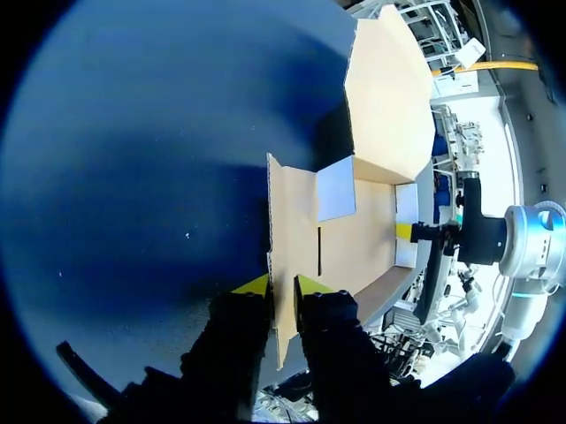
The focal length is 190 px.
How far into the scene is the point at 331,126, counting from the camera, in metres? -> The depth is 0.172 metres.
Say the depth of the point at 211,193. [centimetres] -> It's 10.8 centimetres away.
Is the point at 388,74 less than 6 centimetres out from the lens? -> no
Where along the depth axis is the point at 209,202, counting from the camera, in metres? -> 0.107 metres or so.
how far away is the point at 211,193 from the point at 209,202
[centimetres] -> The distance is about 0.6 centimetres.
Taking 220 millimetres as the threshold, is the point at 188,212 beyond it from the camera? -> no
